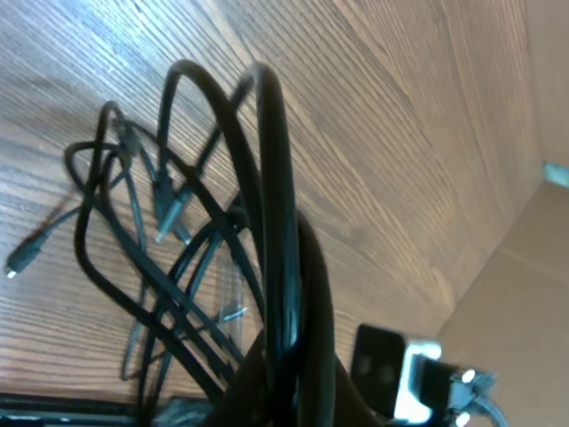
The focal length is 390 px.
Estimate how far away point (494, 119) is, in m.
0.671
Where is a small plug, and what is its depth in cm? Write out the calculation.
Pixel: (24, 254)
Opposite edges: (4, 273), (44, 233)
Size in pixels = sqrt((44 - 4)^2 + (273 - 233)^2) = 57 px
Actual size: about 4.1 cm
Depth = focal length * actual size / size in pixels = 390 * 4.1 / 57 = 28.1 cm
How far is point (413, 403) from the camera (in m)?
0.179
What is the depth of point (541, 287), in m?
0.864
